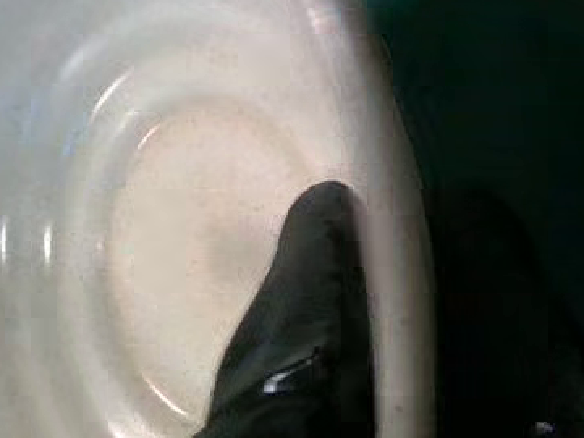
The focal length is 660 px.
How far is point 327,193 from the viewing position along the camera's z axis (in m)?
0.075

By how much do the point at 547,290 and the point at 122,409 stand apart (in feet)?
0.349

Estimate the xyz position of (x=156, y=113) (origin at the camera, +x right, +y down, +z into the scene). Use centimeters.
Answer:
(-2.8, -2.2, 13.5)

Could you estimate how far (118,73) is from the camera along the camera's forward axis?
13.7cm

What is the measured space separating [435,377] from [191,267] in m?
0.077

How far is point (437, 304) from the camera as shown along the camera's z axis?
0.067 meters

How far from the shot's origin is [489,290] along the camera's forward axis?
0.064m

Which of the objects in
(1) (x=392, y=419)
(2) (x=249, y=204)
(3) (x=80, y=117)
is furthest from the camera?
(3) (x=80, y=117)

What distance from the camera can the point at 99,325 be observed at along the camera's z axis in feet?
0.491

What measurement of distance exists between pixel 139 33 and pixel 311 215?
0.244 ft

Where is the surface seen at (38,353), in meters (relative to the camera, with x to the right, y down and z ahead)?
(-0.058, 0.030, 0.157)

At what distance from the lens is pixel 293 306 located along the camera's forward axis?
0.214ft

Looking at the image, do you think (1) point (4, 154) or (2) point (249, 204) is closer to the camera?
(2) point (249, 204)

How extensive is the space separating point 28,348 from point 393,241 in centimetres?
12.0

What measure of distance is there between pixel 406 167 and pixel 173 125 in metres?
0.071

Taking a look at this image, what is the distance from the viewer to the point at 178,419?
137 millimetres

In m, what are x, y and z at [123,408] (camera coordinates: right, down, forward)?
(-0.035, 0.040, 0.145)

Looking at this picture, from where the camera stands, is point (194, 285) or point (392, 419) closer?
point (392, 419)

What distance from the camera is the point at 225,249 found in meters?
0.126

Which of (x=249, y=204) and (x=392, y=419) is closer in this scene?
(x=392, y=419)

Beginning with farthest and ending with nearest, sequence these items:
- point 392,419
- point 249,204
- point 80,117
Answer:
point 80,117, point 249,204, point 392,419

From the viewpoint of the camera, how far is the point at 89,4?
0.434 feet

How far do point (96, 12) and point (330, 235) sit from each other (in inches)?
3.47
